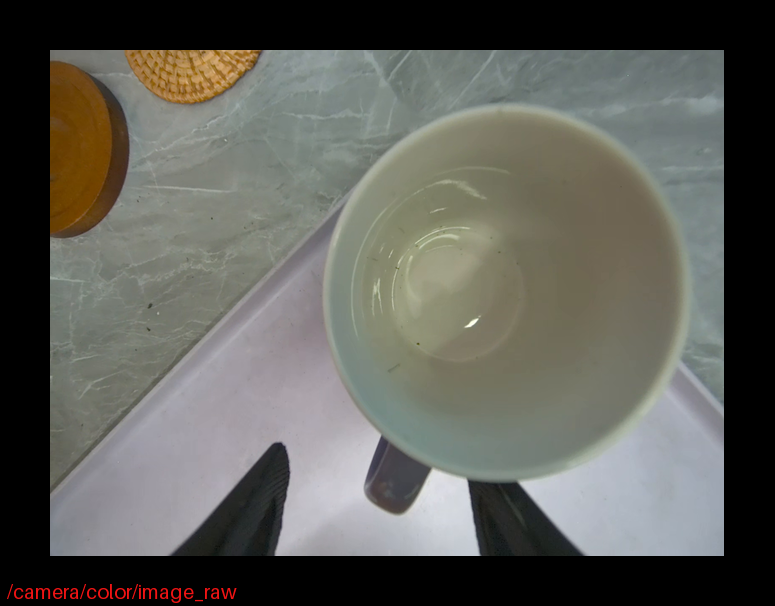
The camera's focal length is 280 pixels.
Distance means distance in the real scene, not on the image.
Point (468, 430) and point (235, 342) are 14.6 cm apart.
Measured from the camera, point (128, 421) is 17.4 cm away.
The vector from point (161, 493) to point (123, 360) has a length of 8.6 cm.
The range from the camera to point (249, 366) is 17.3 cm.
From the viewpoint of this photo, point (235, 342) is 17.4 cm away.
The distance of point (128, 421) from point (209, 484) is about 6.2 cm.
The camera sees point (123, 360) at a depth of 18.8 cm.
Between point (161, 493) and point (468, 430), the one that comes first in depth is point (468, 430).
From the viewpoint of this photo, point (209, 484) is 17.9 cm away.
